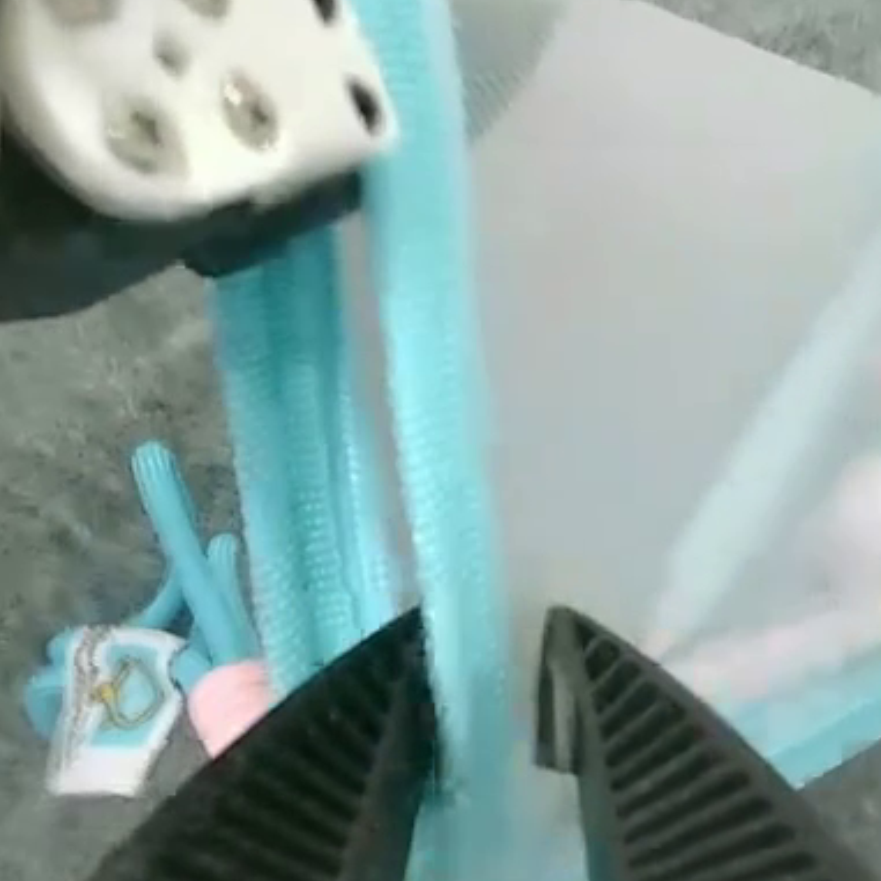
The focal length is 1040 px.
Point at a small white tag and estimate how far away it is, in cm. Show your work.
Position in the image: (121, 699)
Edge pixels: (108, 795), (126, 629)
Size in pixels = √((126 - 108)² + (795 - 629)²) = 167 px
True size ≈ 3.5 cm
Depth = focal length × true size / size in pixels = 1040 × 3.5 / 167 = 21.8 cm
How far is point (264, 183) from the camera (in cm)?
9.3
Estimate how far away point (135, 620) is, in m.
0.22
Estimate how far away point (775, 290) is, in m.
0.21
